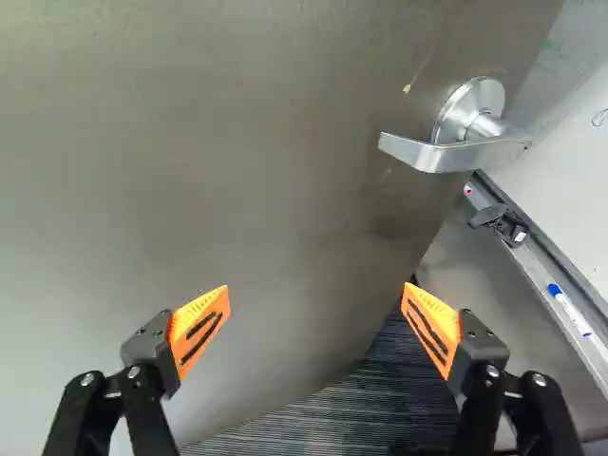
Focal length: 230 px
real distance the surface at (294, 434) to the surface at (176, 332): 95.6cm.
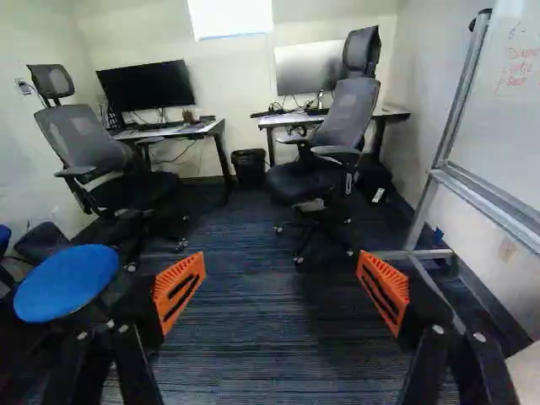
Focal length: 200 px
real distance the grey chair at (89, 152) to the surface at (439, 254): 228.4cm.
